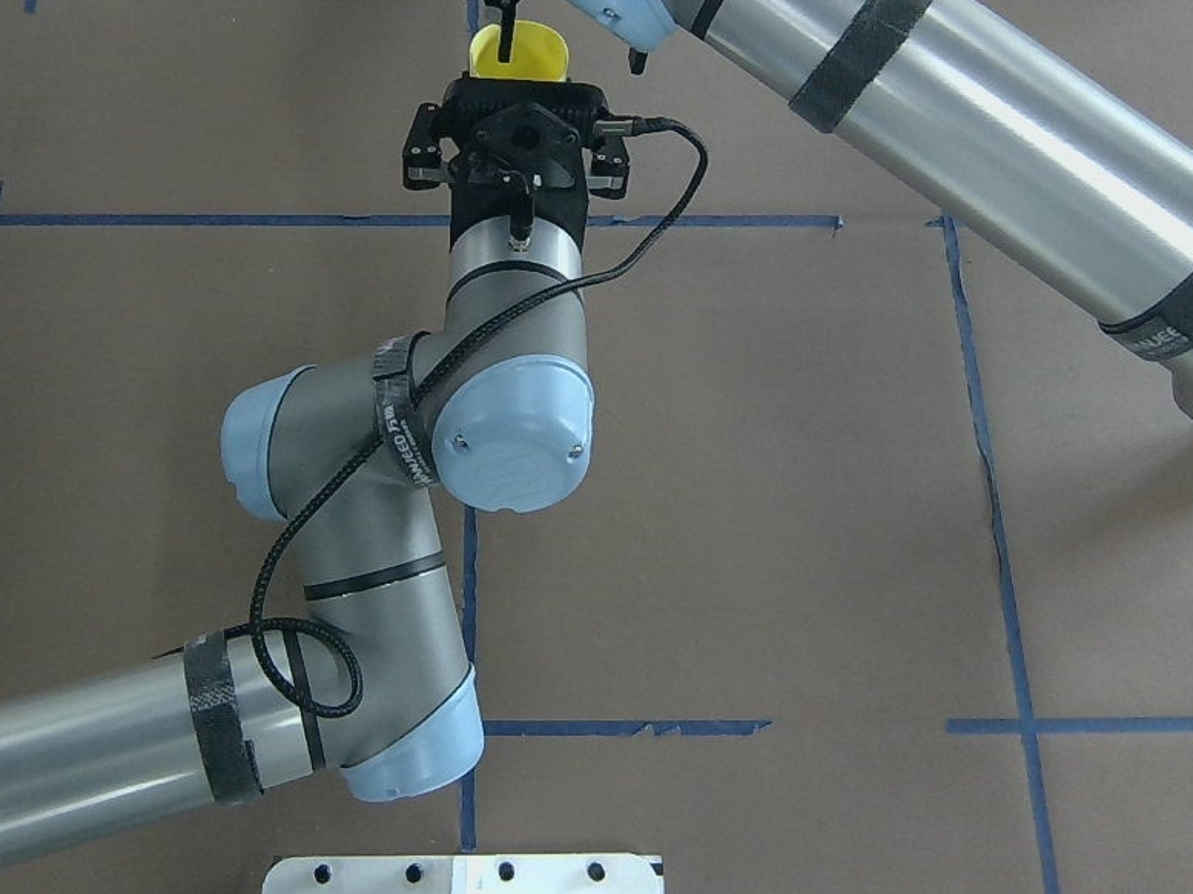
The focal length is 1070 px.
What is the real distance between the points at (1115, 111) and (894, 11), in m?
0.10
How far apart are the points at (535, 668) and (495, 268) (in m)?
0.35
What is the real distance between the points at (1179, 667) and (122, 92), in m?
0.95
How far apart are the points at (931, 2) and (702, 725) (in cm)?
52.3
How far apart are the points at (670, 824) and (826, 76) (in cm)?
52.8
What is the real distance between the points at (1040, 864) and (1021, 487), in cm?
26.3
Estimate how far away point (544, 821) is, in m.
0.74
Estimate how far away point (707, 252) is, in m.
0.89
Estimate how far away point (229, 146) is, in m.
0.93
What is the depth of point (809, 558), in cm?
80.1
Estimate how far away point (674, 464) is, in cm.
82.5
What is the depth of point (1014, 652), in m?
0.78
